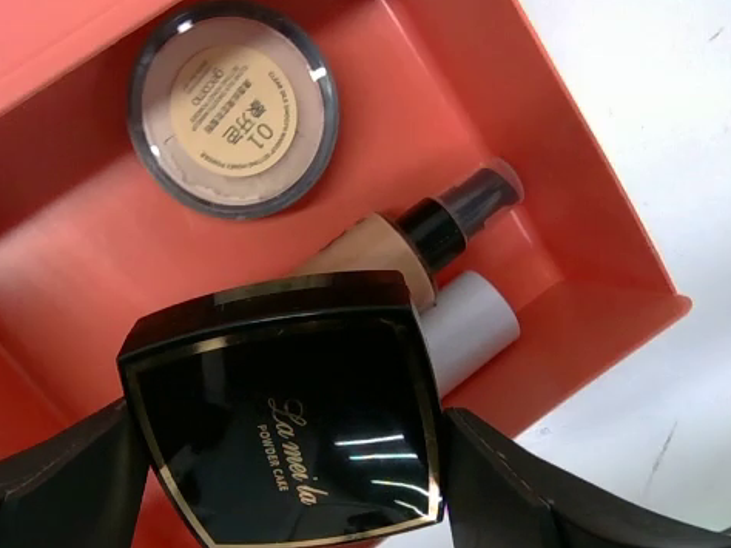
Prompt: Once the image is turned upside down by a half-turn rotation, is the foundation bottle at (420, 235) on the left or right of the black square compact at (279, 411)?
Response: Left.

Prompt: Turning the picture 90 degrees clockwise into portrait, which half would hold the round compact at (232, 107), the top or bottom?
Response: Top.

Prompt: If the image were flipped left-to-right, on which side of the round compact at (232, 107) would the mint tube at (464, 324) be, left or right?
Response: Left.

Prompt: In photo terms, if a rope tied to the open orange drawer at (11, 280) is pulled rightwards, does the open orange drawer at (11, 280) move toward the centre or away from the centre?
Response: Toward the centre.

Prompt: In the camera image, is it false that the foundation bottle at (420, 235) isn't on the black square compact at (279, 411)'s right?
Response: Yes.

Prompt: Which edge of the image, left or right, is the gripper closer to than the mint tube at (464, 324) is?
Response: Left.

